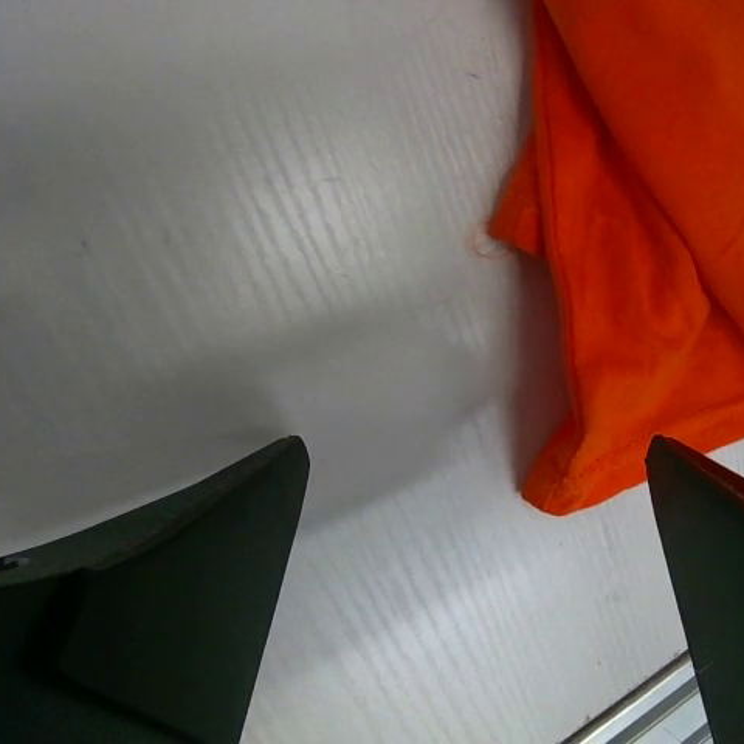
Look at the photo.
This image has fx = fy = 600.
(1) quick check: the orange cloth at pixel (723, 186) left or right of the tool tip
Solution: right
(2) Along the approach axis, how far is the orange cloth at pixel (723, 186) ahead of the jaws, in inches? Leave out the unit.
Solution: 2.5
